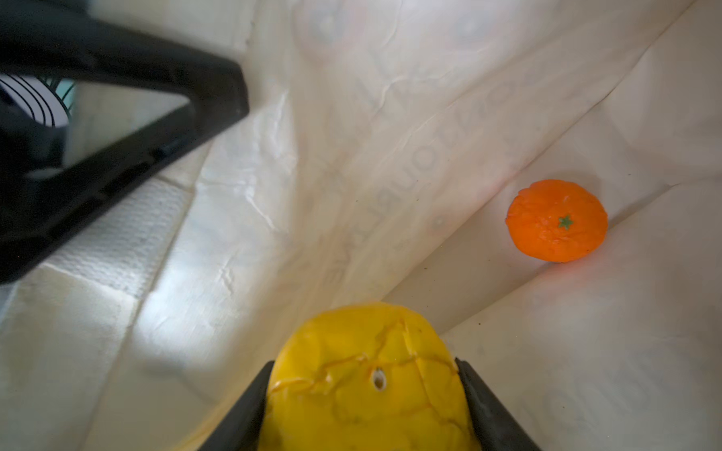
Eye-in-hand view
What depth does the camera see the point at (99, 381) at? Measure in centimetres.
9.8 cm

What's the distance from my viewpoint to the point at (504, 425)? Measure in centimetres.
6.0 cm

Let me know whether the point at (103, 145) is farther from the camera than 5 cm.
Yes

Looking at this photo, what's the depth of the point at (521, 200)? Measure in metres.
0.237 m

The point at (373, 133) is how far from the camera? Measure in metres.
0.142 m

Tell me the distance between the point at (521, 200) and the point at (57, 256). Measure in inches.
11.1 in

